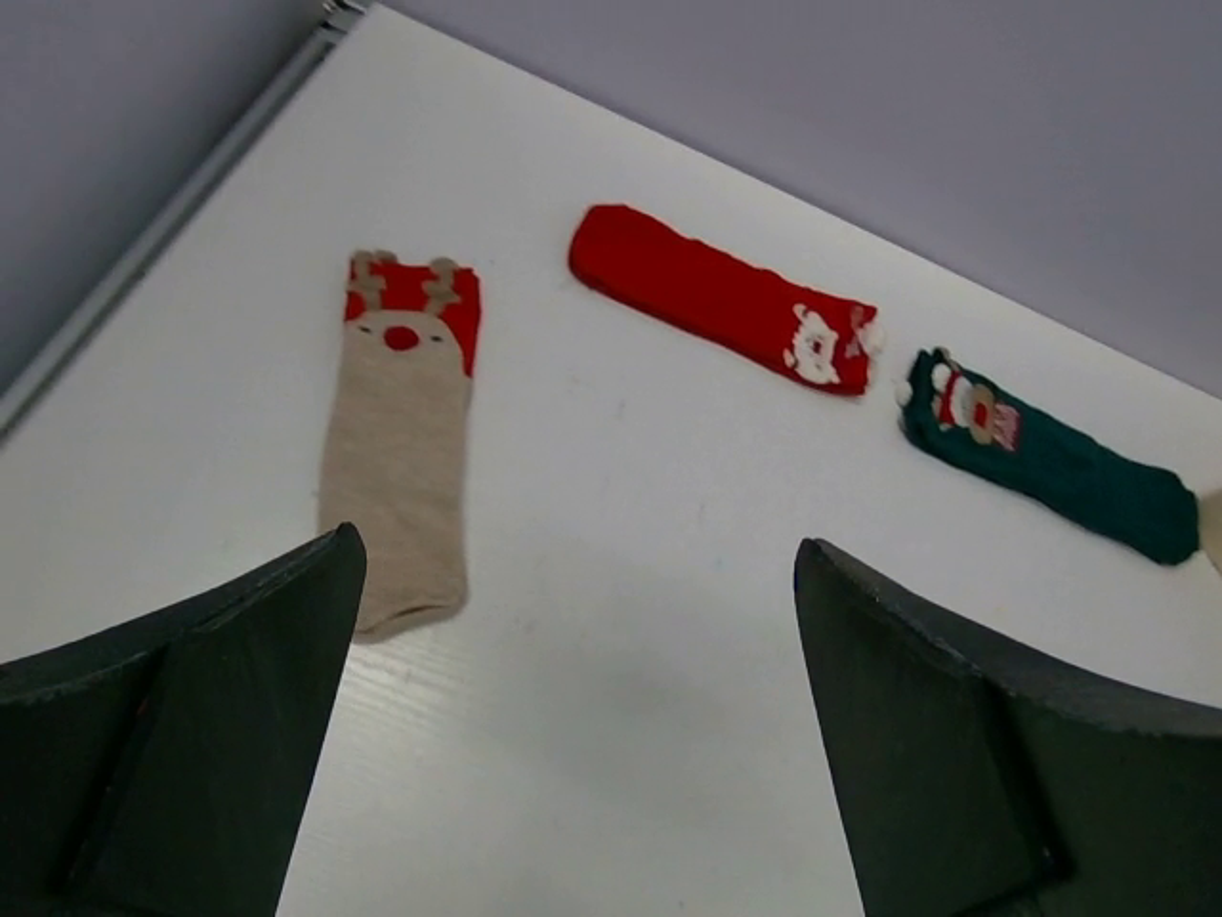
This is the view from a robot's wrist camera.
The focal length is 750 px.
### A robot computes the horizontal offset from the beige reindeer sock seen at (x=396, y=438) to the red sock seen at (x=816, y=339) in image pixels, with x increasing rightward. Is that offset negative or positive?
positive

### Relative to the beige reindeer sock seen at (x=396, y=438), is steering to the right a move away from or toward it?
away from

### Would turning the camera to the right make the dark green sock seen at (x=961, y=419) drift toward the edge of the frame?
no

### If the camera had to face away from the dark green sock seen at (x=961, y=419), which way would it rotate, left or right?
left

